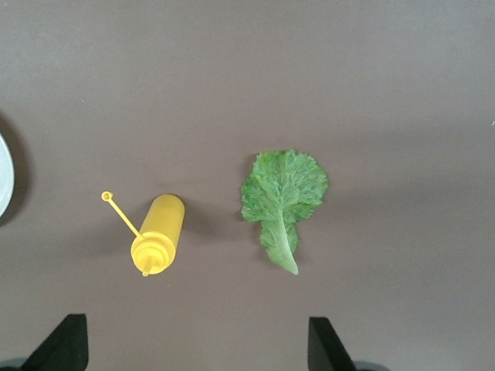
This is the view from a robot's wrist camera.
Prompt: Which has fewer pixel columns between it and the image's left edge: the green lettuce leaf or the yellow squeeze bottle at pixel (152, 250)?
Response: the yellow squeeze bottle

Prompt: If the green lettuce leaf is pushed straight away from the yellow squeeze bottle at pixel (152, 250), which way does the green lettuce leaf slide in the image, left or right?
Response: right

